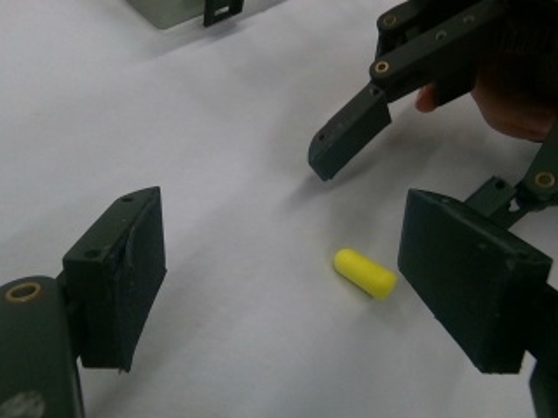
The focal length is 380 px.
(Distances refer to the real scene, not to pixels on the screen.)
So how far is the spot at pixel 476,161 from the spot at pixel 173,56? 18.8 cm.
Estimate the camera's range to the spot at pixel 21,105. 14.2 cm.
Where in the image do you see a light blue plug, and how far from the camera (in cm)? Not found.
